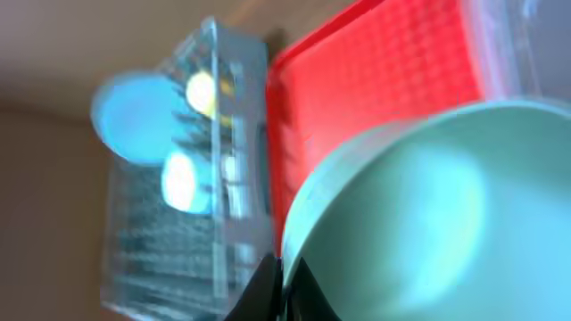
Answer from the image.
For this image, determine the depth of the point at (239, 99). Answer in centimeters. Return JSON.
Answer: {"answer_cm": 44.9}
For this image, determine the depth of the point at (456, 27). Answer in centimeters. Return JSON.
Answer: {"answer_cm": 29.0}
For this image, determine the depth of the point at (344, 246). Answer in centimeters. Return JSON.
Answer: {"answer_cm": 12.2}
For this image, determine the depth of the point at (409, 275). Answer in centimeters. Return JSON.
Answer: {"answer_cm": 13.0}
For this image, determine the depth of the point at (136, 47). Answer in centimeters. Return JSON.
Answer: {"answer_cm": 72.4}
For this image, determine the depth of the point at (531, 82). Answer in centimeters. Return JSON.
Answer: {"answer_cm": 24.0}
